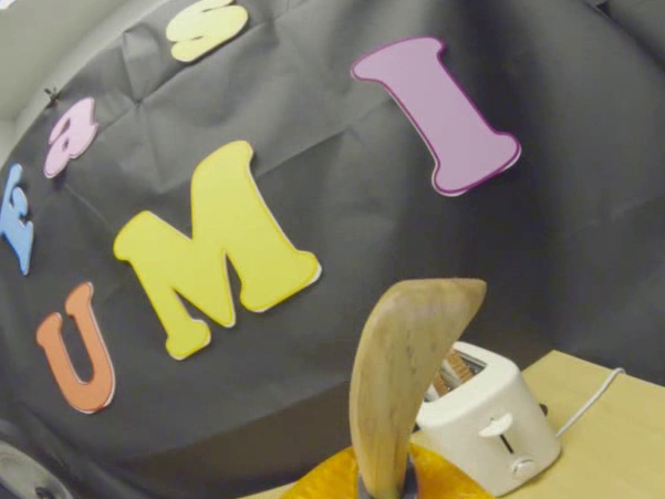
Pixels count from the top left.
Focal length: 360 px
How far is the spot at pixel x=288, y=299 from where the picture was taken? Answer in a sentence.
The spot at pixel x=288, y=299 is at a depth of 556 mm.

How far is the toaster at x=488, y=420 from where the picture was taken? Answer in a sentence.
The toaster at x=488, y=420 is at a depth of 276 mm.

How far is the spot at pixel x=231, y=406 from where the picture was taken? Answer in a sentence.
The spot at pixel x=231, y=406 is at a depth of 571 mm.

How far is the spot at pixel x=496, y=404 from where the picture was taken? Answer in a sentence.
The spot at pixel x=496, y=404 is at a depth of 281 mm.

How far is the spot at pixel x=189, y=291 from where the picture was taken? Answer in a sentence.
The spot at pixel x=189, y=291 is at a depth of 599 mm.

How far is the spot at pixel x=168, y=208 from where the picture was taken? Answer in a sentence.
The spot at pixel x=168, y=208 is at a depth of 625 mm.

